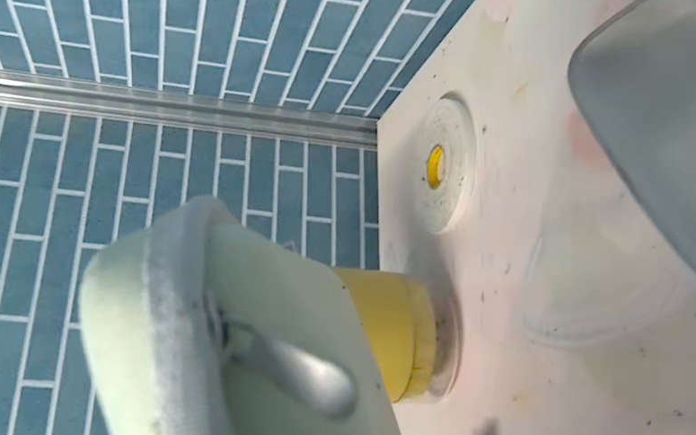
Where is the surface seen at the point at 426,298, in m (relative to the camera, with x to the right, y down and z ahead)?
(0.065, 0.065, 0.569)

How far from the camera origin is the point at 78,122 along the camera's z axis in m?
0.752

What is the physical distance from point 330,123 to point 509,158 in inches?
14.93

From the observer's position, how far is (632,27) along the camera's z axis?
1.164 ft

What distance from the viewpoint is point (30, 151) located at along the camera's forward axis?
2.375 feet

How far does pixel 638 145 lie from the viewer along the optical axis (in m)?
0.317

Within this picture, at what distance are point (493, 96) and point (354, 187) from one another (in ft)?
1.120

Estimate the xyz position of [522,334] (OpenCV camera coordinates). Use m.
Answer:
(0.122, 0.077, 0.477)

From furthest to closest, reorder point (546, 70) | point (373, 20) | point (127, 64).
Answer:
point (127, 64), point (373, 20), point (546, 70)

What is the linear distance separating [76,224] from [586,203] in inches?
22.76

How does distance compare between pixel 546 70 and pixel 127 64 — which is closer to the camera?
pixel 546 70

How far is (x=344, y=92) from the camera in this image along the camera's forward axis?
78.8cm

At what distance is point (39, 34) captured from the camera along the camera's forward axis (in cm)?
64.3

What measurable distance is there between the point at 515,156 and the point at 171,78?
45.1 cm

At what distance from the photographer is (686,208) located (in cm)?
29.0

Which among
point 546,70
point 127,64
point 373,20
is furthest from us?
point 127,64

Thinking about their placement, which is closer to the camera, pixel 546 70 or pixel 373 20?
pixel 546 70

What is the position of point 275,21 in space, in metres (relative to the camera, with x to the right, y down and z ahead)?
(-0.081, -0.200, 0.640)

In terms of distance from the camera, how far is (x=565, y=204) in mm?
439

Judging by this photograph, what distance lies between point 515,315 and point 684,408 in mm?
154

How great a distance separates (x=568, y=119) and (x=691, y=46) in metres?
0.104

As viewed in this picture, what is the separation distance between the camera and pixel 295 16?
63.2 cm
